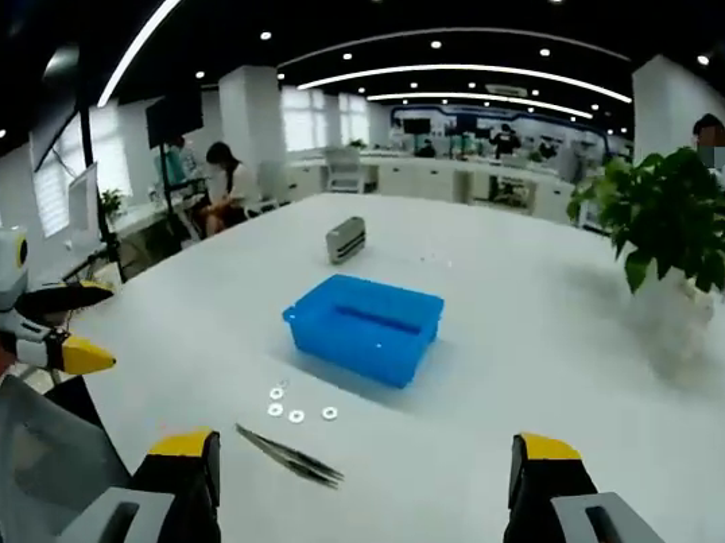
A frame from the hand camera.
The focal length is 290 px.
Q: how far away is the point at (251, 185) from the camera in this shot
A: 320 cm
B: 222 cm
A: B: 222 cm
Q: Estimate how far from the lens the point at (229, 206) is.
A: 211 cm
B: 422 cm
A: A: 211 cm
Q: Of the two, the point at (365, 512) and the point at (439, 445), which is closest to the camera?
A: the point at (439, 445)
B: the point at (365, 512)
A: B: the point at (365, 512)
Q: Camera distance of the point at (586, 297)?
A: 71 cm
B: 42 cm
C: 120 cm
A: B: 42 cm
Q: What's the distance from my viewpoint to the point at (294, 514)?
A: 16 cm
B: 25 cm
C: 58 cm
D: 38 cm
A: A: 16 cm
